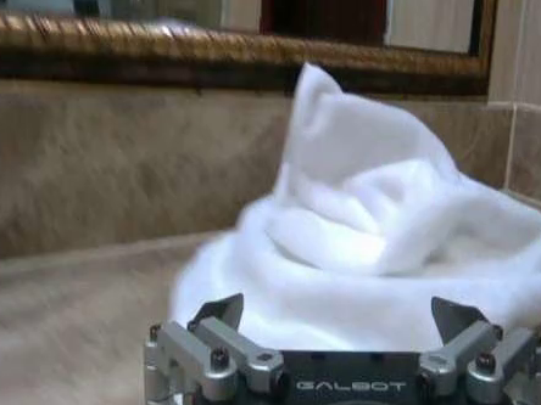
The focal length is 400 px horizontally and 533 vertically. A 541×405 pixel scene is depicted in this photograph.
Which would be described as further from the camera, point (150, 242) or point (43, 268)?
point (150, 242)

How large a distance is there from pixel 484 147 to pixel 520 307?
0.379 m

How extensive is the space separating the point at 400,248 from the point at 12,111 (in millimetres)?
337

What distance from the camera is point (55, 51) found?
1.189 ft

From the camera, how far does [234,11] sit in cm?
164.5

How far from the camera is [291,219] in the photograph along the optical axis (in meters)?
0.376

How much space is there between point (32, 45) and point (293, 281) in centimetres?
26.9

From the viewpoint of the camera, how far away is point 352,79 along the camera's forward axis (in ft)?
1.579

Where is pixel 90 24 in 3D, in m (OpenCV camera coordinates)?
(-0.158, -0.120, 0.369)

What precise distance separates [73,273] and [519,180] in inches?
24.86

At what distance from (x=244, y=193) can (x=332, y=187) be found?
9.9cm

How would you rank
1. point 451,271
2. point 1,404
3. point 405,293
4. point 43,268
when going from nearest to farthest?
1. point 1,404
2. point 405,293
3. point 451,271
4. point 43,268

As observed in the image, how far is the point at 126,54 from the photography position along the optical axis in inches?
15.07

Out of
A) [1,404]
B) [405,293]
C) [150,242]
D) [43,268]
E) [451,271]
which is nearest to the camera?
[1,404]

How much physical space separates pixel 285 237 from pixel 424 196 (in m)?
0.128

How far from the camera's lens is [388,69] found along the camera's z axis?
493mm

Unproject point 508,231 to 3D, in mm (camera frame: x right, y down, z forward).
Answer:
(209, 20, 324)

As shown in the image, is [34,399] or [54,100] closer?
[34,399]

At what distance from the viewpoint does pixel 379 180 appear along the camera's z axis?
39.6 cm

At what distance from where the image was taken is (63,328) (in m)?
0.286

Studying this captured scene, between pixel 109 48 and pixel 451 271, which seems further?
pixel 109 48

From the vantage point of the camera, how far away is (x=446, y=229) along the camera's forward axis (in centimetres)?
32.3

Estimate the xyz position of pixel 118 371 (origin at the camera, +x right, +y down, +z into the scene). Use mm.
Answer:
(-89, 75, 252)
